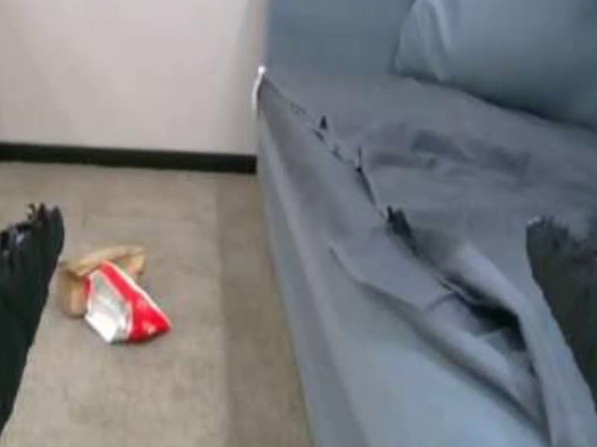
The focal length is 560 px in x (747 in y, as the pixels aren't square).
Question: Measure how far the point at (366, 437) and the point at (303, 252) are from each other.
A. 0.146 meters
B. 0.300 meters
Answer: B

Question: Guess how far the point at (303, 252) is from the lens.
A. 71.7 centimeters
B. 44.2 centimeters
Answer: A

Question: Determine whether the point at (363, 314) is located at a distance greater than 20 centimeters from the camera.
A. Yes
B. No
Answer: A

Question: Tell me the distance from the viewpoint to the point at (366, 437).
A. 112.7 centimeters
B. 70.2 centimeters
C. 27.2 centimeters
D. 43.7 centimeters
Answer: D

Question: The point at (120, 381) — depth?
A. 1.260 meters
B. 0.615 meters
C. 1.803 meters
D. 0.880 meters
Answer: D

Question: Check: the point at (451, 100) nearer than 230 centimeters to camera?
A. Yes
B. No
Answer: A

